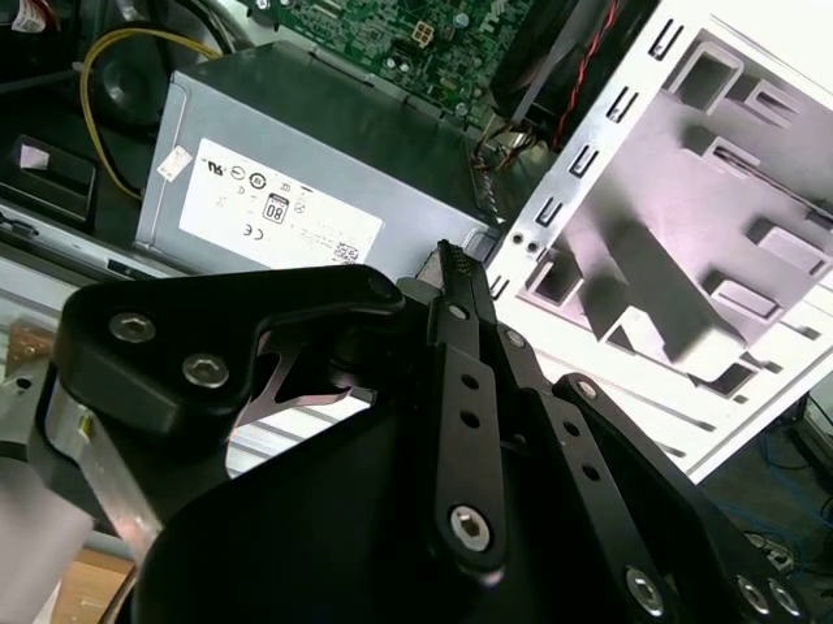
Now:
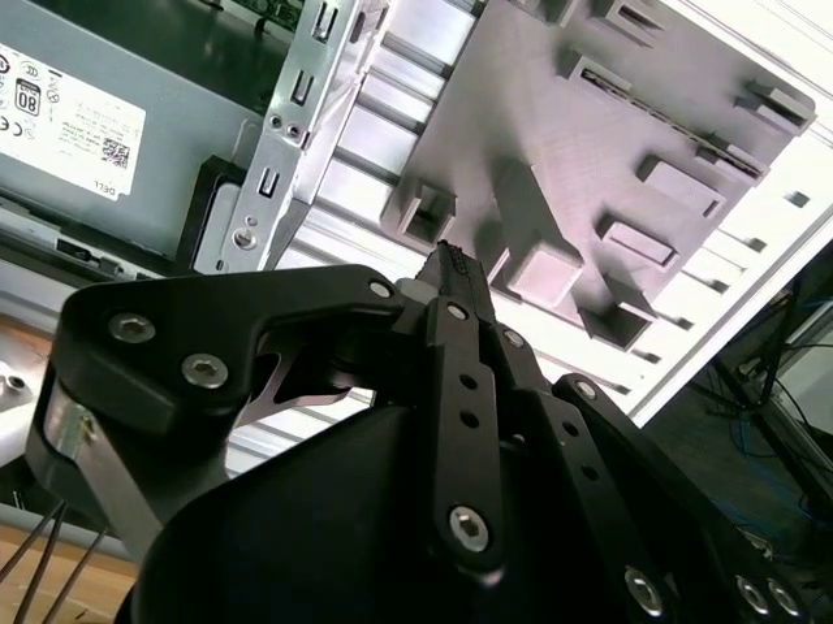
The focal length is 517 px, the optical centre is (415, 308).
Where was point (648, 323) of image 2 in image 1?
[753, 373]
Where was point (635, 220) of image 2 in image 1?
[744, 278]
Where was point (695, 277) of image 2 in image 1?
[791, 326]
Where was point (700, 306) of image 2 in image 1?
[792, 351]
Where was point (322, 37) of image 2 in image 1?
[578, 172]
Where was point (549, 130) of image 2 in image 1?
[670, 196]
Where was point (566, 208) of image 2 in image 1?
hidden
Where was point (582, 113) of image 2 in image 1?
[703, 182]
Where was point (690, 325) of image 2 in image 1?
[779, 369]
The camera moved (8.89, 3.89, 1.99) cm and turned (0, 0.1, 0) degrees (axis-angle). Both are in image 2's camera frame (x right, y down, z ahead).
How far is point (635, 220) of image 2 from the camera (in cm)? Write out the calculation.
In image 1: (744, 278)
Lens distortion: small
Without the rotation = (744, 278) rotated by (0, -0.1, 0) degrees = (743, 278)
Disparity in x = 743 - 635 = 108 px
Pixels from centre = 743 - 415 = 328 px
Depth = (focal length · move right - pixels from centre · move ahead) / disparity = (517 · 8.89 - 328 · 1.99) / 108 = (4596.13 - 652.72) / 108 = 3943.41 / 108 = 36.5 cm
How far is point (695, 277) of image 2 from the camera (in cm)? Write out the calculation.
In image 1: (791, 326)
Lens distortion: small
Without the rotation = (791, 326) rotated by (0, -0.1, 0) degrees = (790, 326)
Disparity in x = 790 - 695 = 95 px
Pixels from centre = 790 - 415 = 375 px
Depth = (focal length · move right - pixels from centre · move ahead) / disparity = (517 · 8.89 - 375 · 1.99) / 95 = (4596.13 - 746.25) / 95 = 3849.88 / 95 = 40.5 cm
